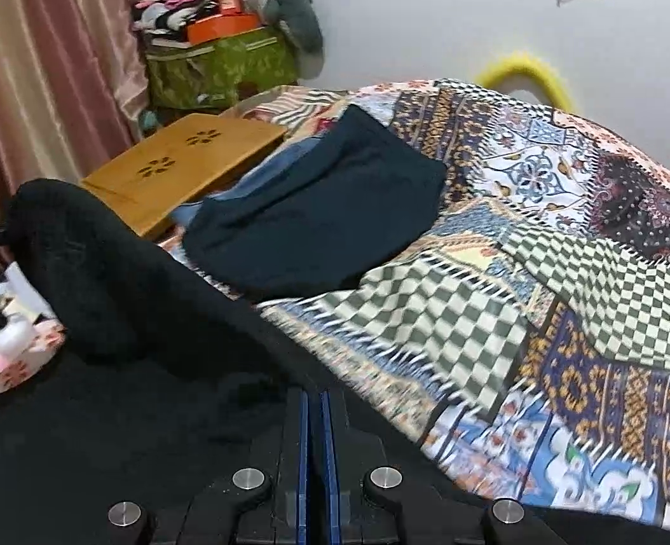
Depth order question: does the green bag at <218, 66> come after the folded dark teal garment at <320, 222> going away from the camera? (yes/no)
Yes
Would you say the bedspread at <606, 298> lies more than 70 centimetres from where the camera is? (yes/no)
No
